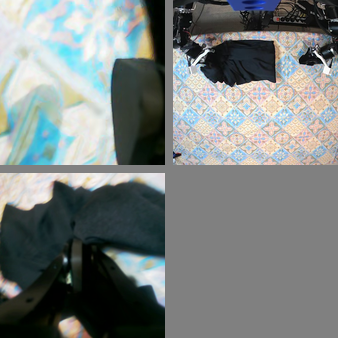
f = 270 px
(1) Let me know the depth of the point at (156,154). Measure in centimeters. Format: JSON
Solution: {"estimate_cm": 8.6}
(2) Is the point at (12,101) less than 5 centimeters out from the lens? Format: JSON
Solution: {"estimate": false}
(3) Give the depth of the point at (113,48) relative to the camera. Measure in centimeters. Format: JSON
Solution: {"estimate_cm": 18.8}
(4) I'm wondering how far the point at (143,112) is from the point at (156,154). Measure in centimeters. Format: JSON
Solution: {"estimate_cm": 1.5}
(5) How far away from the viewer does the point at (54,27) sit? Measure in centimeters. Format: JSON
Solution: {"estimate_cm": 15.5}
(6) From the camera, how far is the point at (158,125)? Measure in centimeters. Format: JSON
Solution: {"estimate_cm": 8.1}
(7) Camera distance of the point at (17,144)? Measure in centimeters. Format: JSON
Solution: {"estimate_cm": 13.4}
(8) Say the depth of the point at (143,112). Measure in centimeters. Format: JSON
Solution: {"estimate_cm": 8.1}
